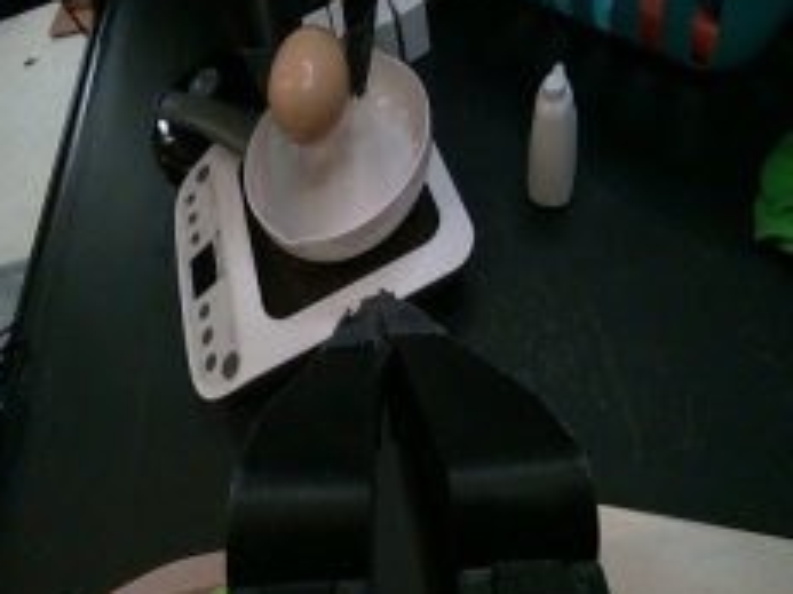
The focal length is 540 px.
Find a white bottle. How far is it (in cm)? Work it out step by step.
Location: (554, 128)
Endpoints: (533, 135), (575, 135)
Size in pixels = 575 - 533 = 42 px
Real size ~ 2.3 cm
Distance = focal length * real size / size in pixels = 540 * 2.3 / 42 = 29.6 cm
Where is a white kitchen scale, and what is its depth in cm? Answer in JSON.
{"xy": [235, 327], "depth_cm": 30.8}
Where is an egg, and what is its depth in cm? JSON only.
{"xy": [310, 80], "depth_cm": 25.6}
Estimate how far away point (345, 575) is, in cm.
7.2
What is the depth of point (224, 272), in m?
0.33
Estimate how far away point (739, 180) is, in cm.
31.0
